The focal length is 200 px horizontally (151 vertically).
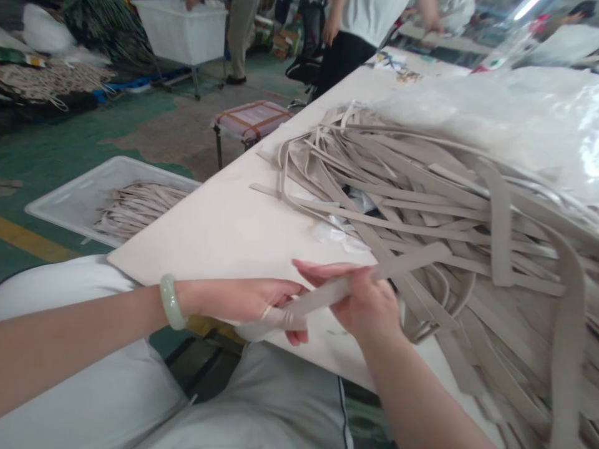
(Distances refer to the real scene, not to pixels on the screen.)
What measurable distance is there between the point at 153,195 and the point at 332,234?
0.861m

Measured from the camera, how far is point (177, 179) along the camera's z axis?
3.037ft

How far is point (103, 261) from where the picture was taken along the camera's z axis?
0.253m

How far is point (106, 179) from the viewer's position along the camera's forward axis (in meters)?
0.802

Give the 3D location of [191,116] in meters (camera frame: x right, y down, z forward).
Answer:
(-1.084, -1.446, 1.829)

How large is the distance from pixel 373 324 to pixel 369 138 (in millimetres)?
479

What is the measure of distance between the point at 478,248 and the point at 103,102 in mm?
2830

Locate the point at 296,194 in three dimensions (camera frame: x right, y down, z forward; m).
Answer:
(-0.010, -0.091, 0.450)

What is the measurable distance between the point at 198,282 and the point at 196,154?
168.0 cm

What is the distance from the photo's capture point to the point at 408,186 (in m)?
0.439

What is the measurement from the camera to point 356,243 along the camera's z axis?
0.400 meters

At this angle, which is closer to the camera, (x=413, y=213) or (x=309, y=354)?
(x=309, y=354)

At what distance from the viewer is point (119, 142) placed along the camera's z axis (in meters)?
1.306

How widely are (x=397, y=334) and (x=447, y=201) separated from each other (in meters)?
0.310

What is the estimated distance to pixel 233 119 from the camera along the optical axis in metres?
1.905

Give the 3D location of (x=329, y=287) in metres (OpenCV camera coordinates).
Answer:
(0.032, 0.096, 0.231)

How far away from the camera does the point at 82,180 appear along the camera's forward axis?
0.720m

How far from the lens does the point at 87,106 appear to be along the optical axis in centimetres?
142.6

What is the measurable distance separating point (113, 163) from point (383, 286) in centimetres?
119.9
